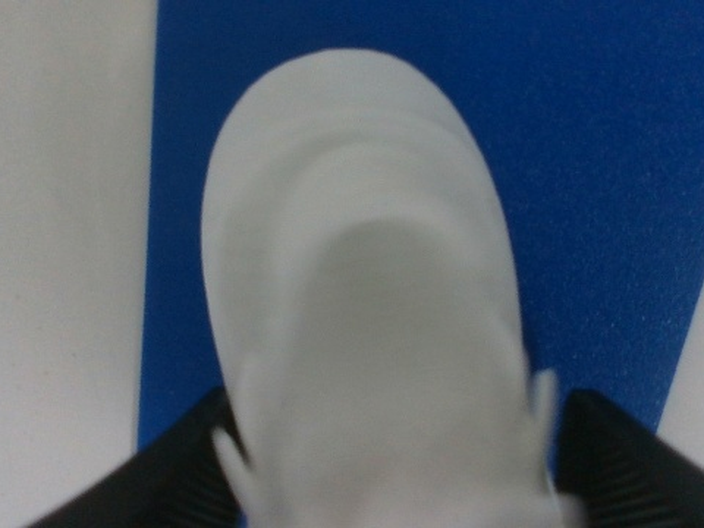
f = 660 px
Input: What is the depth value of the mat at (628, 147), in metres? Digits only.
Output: 0.13
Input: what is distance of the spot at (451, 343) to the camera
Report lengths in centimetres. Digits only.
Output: 12
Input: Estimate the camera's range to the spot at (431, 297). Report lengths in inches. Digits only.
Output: 5
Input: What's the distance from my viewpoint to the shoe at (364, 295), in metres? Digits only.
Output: 0.12
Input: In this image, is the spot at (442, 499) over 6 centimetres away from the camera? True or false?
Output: True
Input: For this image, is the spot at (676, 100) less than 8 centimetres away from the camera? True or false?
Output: False
